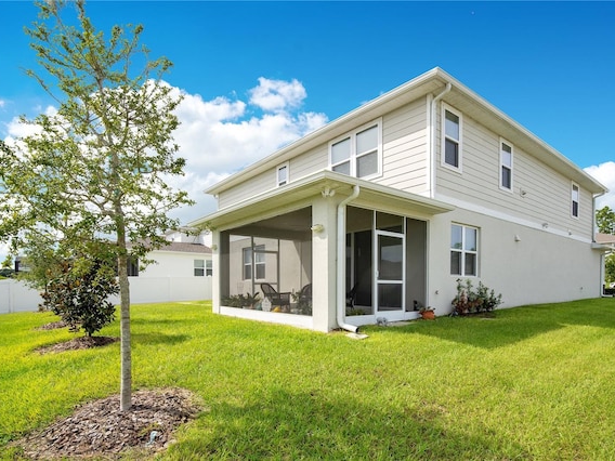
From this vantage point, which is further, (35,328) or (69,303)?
(35,328)

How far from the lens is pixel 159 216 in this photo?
11.4 ft

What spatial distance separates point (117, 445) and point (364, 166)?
28.8ft

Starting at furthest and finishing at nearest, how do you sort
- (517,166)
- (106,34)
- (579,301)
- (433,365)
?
(579,301), (517,166), (433,365), (106,34)

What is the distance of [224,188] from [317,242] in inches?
452

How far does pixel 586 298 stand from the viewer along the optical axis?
15.7 m

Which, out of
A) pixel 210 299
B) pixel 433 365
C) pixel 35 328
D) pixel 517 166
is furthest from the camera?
pixel 210 299

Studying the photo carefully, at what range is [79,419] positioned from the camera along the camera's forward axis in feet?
10.8

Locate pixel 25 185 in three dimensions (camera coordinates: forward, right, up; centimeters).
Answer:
(294, -232, 37)

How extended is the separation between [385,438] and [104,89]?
13.0ft

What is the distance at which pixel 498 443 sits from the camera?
2.86 m

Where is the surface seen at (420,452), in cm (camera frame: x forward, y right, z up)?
(270, 87, -171)

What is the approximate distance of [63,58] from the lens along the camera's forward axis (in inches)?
124

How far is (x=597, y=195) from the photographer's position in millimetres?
17013

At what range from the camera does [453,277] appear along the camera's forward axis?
9.28 m

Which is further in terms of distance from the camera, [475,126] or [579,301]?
[579,301]

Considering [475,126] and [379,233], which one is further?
[475,126]

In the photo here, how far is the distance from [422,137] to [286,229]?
4065 mm

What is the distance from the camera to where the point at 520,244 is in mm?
11678

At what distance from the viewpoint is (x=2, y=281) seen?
13290mm

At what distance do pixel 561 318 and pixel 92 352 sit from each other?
1060cm

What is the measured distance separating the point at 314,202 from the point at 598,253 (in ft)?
56.7

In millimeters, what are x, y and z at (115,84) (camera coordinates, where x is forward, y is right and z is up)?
(3328, -1798, 1364)
